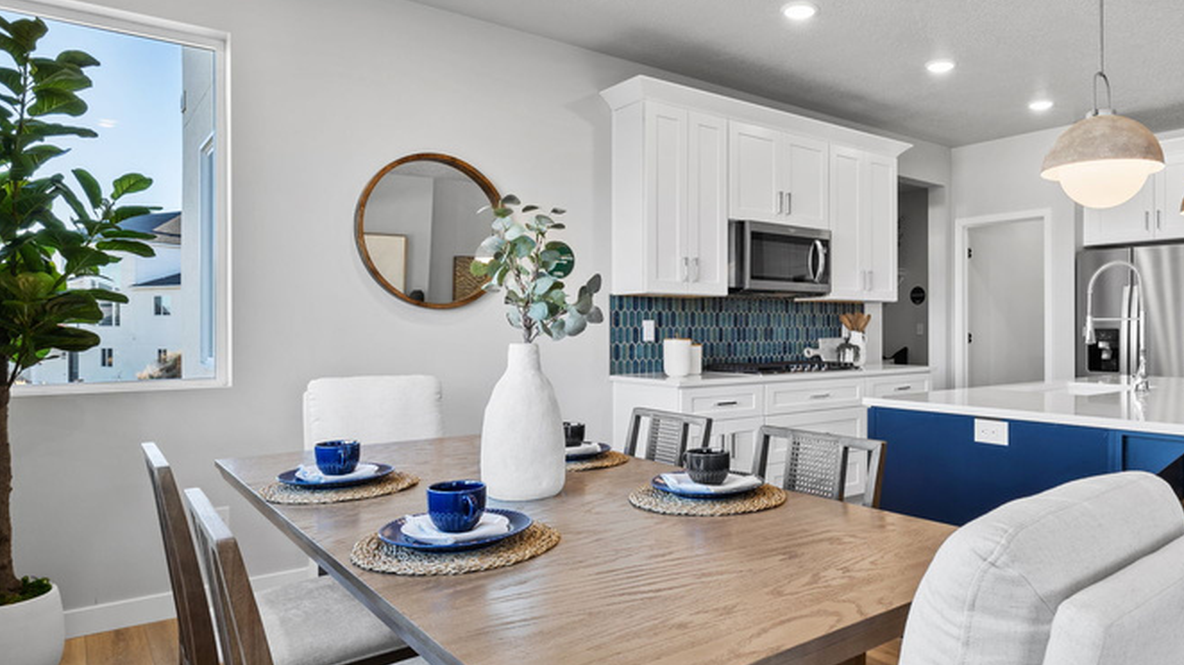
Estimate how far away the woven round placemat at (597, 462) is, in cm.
233.6
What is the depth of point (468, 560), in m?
1.339
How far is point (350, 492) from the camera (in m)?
1.852
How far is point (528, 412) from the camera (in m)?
1.809
